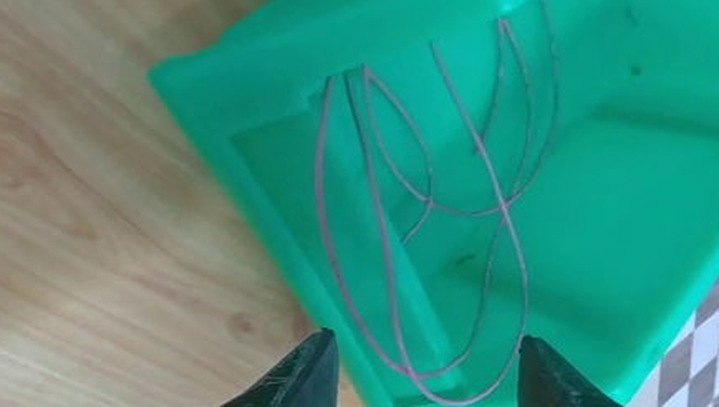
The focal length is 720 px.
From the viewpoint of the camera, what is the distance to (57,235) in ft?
0.523

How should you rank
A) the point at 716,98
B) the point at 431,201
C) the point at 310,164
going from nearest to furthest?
1. the point at 310,164
2. the point at 431,201
3. the point at 716,98

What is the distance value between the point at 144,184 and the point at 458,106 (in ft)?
0.329

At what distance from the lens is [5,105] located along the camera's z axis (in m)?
0.149

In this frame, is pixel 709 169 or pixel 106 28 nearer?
pixel 106 28

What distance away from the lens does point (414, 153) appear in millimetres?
218

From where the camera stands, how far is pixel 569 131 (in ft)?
0.853

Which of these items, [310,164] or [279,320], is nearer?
[310,164]

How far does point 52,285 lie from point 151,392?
0.127 ft

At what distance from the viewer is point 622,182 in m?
0.229

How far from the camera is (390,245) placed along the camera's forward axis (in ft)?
0.517

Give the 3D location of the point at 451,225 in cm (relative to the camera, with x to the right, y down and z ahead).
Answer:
(3.0, 0.7, 23.1)

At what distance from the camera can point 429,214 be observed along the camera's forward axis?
0.225m

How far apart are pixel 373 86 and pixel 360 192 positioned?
5.7cm

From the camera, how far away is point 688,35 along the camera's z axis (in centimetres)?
24.5

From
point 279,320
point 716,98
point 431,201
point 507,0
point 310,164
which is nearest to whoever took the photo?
point 507,0

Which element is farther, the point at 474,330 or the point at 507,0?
the point at 474,330

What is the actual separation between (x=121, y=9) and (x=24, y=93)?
0.027 m

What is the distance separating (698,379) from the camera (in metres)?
0.346

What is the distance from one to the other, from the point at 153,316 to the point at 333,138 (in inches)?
2.74

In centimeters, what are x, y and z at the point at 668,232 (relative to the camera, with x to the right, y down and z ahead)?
(9.1, 0.8, 20.2)

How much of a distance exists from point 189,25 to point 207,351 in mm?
81

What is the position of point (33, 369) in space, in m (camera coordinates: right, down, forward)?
(-0.071, 0.037, 0.162)
